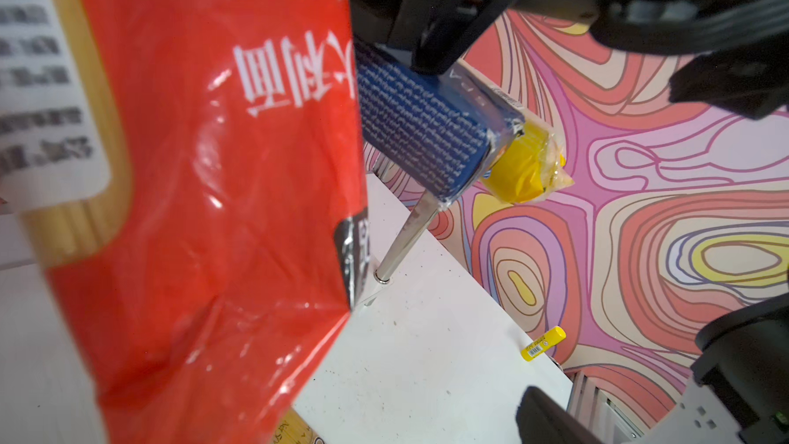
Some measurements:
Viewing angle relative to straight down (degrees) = 59
